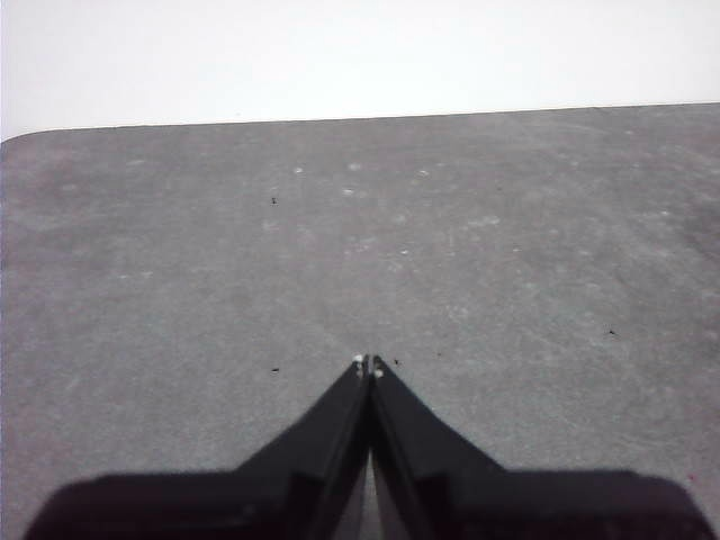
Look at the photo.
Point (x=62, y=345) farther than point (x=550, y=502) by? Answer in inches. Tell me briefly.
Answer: Estimated 10.6 inches.
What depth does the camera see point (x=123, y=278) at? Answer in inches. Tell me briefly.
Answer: Roughly 15.3 inches.
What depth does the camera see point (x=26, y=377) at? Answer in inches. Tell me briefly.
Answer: Maybe 11.8 inches.
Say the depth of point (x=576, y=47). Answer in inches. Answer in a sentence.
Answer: It's roughly 29.8 inches from the lens.
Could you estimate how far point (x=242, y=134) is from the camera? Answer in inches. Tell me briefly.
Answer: 27.4 inches or so.
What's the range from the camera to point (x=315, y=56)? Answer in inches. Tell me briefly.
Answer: Roughly 27.9 inches from the viewpoint.
